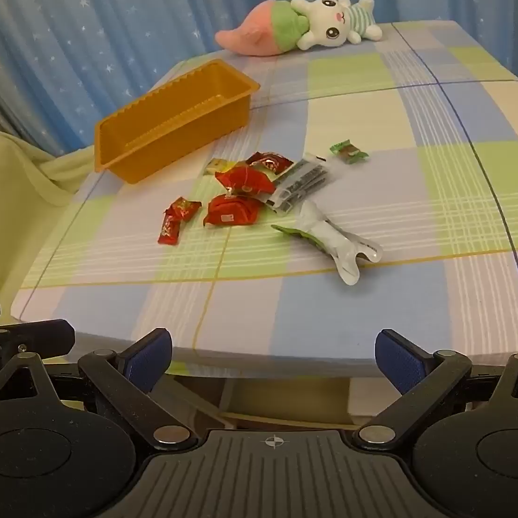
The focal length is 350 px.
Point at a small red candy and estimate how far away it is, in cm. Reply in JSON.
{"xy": [176, 221], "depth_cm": 40.5}
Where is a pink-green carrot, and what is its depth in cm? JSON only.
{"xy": [264, 30], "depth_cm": 64.0}
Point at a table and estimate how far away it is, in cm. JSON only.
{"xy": [462, 300], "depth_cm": 25.9}
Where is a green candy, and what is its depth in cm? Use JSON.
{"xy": [349, 153], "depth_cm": 39.8}
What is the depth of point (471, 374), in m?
0.08
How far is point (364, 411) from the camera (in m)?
0.64
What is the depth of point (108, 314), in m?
0.36
